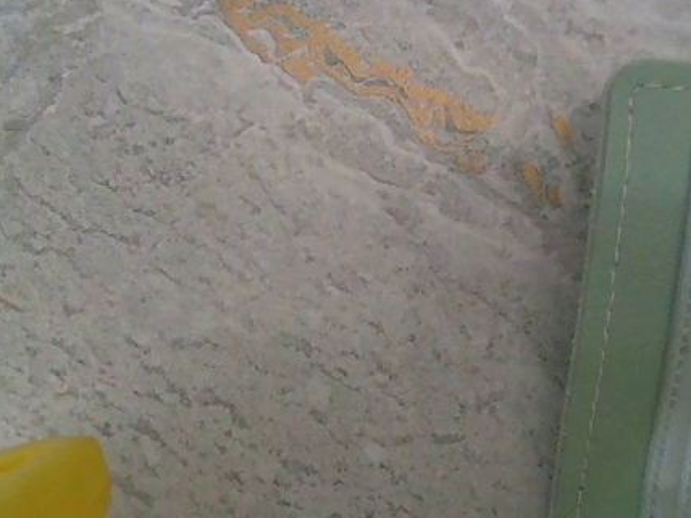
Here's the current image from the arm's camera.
<question>I'd like the distance from the camera to the point at [551, 16]. Roughly is fine. Say it as you would aloud.</question>
<answer>Nine centimetres.</answer>
<question>How far away does the point at [664, 284] sit from the point where this was shot? Roughly is fine. Say it as you would aloud.</question>
<answer>Eight centimetres.</answer>
<question>what depth is the point at [623, 96] at
Roughly is fine. Say it as you would aloud.</question>
<answer>Eight centimetres.</answer>
<question>If I'm looking through this camera, how far away is the point at [394, 54]? Roughly is fine. Say it as you would aloud.</question>
<answer>Ten centimetres.</answer>
